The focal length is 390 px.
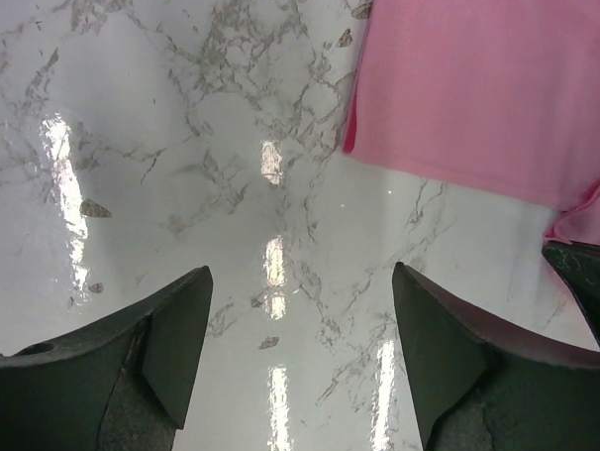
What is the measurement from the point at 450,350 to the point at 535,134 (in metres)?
0.188

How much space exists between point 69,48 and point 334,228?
131 millimetres

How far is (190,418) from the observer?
0.644 ft

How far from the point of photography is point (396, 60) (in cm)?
18.2

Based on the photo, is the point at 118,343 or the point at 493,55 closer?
the point at 118,343

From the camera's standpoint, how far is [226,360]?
19.4 cm

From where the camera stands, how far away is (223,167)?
16.7 cm

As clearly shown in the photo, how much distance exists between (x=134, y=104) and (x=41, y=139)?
0.115 feet

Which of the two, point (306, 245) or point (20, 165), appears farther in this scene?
point (306, 245)

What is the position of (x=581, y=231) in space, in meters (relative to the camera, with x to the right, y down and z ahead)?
(0.197, 0.004, 0.266)

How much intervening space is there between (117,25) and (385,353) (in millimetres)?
212

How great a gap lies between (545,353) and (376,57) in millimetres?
148

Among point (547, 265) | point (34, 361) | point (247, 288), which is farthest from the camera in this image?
point (547, 265)

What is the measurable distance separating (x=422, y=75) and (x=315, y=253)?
10.2 centimetres

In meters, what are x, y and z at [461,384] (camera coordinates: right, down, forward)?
(0.036, 0.035, 0.085)

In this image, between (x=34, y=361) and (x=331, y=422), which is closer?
(x=34, y=361)

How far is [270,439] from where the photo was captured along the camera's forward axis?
8.63 inches

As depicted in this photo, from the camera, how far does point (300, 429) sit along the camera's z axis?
22.5cm

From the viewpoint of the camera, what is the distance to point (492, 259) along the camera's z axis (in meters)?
0.243

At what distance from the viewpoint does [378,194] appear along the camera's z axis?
0.199 metres

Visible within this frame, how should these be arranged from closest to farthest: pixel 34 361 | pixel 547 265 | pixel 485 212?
pixel 34 361
pixel 485 212
pixel 547 265

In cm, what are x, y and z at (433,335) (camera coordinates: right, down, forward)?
(3.6, 3.0, 10.4)

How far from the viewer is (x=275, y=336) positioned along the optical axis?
20.1 centimetres
